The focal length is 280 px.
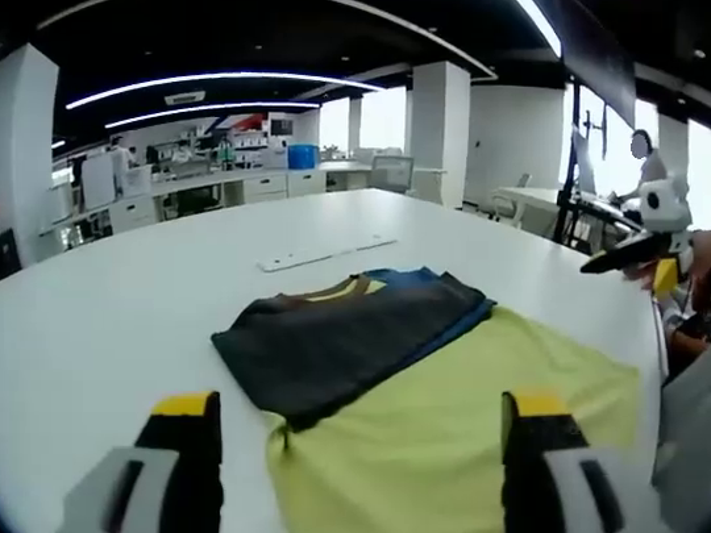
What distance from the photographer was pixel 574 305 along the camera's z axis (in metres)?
0.353

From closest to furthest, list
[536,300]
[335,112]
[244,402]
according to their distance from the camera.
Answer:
[244,402], [536,300], [335,112]

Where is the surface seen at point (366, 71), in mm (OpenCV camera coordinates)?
(212, -3964, 4631)

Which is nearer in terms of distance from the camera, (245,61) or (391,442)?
(391,442)

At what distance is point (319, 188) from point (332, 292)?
233.3 centimetres

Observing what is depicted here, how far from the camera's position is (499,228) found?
758 mm

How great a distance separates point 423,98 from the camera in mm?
3974

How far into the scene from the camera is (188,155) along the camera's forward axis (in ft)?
15.249

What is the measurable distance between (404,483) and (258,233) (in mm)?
601

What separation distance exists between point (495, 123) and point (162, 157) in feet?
21.315

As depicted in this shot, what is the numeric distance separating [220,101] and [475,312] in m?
7.030

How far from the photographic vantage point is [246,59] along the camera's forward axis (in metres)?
3.492

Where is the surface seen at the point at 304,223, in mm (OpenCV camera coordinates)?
(-132, -114, 714)

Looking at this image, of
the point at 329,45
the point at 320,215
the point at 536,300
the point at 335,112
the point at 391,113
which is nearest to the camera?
the point at 536,300

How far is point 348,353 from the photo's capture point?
258 millimetres

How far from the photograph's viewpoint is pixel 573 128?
617 millimetres

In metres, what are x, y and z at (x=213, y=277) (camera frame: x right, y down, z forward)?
(-0.235, 0.015, 0.420)

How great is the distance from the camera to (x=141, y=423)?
15.9 centimetres

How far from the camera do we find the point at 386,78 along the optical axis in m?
4.947

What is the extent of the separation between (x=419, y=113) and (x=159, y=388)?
4932 millimetres

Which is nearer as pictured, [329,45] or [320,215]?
[320,215]

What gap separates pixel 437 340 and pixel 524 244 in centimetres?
52.6

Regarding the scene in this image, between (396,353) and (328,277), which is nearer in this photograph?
(396,353)
